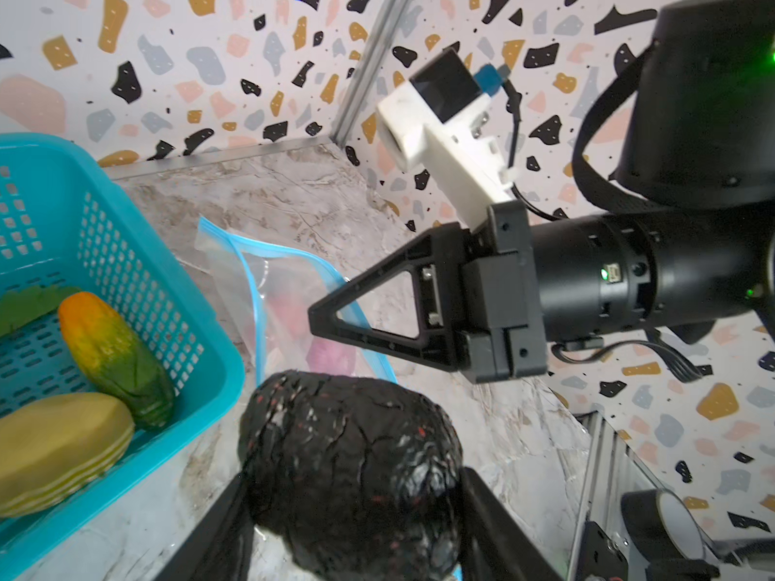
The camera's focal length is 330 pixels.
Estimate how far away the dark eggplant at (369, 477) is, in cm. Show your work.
Real size ≈ 5.6 cm
Edges: (242, 472), (460, 482)
Apparent size = √((460 - 242)² + (482 - 472)²) = 218 px
Distance from the camera = focal length × real size / apparent size = 330 × 5.6 / 218 = 8.5 cm
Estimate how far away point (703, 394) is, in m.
0.511
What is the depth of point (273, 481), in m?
0.082
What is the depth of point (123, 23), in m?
0.331
